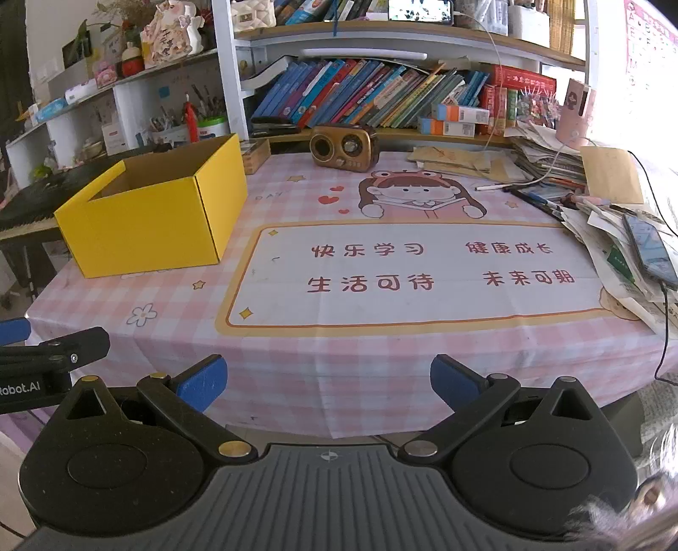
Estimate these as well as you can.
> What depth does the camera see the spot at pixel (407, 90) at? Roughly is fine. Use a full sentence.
The scene depth at the spot at pixel (407, 90) is 68 cm.
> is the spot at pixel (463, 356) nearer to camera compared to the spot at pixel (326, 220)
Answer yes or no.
Yes.
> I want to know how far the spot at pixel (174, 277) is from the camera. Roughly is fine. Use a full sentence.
The distance from the camera to the spot at pixel (174, 277) is 36 cm.
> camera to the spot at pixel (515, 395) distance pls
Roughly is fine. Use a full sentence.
Relative to the camera, the spot at pixel (515, 395) sits at a depth of 7 cm.
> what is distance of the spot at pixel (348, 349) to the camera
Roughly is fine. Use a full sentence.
The camera is separated from the spot at pixel (348, 349) by 27 cm.
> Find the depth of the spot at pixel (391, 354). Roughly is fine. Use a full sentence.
The depth of the spot at pixel (391, 354) is 26 cm.
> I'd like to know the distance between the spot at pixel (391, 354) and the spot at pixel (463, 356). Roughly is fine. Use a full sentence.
From the spot at pixel (391, 354) to the spot at pixel (463, 356) it is 6 cm.
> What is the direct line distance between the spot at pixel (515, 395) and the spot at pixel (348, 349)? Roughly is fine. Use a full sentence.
As the crow flies, the spot at pixel (515, 395) to the spot at pixel (348, 349) is 20 cm.
